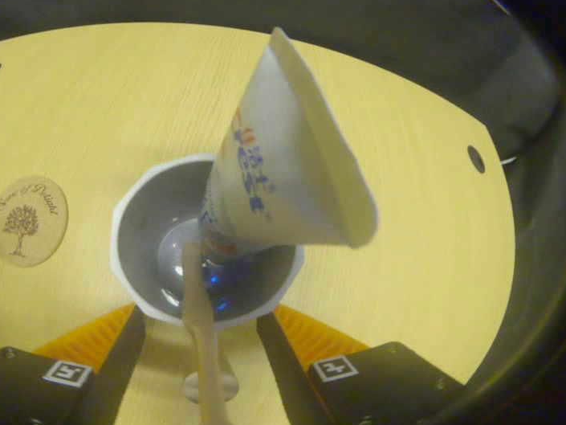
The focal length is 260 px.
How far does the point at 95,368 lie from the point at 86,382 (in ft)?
0.046

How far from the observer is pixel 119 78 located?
205 mm

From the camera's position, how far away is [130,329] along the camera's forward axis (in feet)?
0.342

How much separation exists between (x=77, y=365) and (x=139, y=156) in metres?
0.186

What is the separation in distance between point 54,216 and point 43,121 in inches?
5.10

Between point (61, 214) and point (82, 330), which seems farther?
point (61, 214)

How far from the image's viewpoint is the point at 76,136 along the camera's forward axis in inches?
6.76

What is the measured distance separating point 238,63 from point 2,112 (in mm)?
307

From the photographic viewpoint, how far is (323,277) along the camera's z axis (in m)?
0.201

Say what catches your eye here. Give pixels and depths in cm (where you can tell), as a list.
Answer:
- round coaster (27, 222): 13.4 cm
- white toothpaste tube (287, 159)
- wooden table (87, 103): 18.5 cm
- white cup (141, 224)
- pale toothbrush (205, 352)

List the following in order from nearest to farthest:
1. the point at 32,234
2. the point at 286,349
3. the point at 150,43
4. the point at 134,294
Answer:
the point at 134,294 < the point at 286,349 < the point at 32,234 < the point at 150,43

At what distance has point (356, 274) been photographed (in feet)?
0.689

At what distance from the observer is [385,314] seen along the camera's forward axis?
0.682 feet

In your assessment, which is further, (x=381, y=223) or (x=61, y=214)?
(x=381, y=223)

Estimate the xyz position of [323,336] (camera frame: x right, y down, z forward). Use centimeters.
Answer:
(2.4, 6.6, 11.1)

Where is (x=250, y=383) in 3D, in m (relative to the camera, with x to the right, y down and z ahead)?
(-0.011, 0.149, 0.158)

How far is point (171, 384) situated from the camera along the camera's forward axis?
0.461 feet

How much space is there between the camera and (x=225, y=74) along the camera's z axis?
0.244 m
